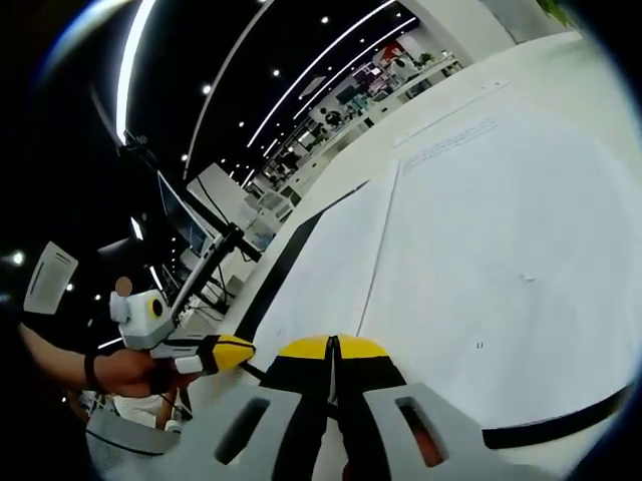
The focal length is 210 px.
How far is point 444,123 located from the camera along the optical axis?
26.8 centimetres

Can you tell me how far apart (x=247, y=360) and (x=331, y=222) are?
227 mm

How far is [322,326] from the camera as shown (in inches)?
6.06

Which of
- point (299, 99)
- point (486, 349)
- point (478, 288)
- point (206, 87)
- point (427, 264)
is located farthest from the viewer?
point (299, 99)

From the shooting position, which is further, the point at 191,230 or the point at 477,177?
the point at 191,230

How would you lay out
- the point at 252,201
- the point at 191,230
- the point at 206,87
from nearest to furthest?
the point at 191,230, the point at 206,87, the point at 252,201

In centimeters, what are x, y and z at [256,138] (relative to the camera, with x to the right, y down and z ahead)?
(-194.9, -287.6, 496.6)

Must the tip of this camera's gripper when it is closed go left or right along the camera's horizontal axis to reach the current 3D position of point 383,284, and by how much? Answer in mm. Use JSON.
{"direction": "right", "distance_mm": 32}

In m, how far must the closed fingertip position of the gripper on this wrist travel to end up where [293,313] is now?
0.09

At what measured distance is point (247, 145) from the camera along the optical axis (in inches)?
194.33

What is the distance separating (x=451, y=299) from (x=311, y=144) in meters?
6.01

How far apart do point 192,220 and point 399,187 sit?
483 mm

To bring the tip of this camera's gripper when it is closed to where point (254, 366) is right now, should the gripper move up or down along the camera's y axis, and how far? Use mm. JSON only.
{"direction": "down", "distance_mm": 69}

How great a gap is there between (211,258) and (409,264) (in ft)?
1.51

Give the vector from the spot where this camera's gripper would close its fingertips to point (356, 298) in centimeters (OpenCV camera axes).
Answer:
(1.6, -2.4, 2.1)

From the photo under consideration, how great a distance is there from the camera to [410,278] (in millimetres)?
118

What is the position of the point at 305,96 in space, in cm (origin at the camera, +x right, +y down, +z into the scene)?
(-66.1, -422.7, 492.8)

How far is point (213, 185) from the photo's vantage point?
414.8 cm

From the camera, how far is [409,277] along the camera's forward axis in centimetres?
11.9

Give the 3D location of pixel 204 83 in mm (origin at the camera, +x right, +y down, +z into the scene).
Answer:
(-1736, -2258, 1913)

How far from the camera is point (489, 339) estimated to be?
0.06 m

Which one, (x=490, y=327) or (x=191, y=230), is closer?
(x=490, y=327)

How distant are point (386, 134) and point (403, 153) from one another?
0.26m

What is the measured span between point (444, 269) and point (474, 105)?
32.1 cm

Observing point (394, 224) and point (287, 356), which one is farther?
point (394, 224)

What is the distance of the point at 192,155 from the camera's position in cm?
340.1

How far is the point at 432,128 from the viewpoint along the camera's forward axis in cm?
28.9
